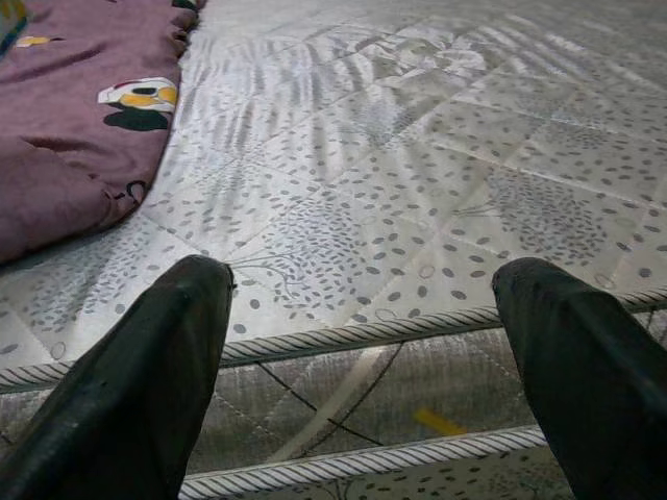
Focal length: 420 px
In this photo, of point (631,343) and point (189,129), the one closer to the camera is point (631,343).
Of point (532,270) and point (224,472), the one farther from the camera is point (224,472).
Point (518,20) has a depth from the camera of 0.64 metres.
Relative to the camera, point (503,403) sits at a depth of 0.23 metres.
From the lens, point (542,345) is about 0.08 metres away.
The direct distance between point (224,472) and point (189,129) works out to 0.32 metres.
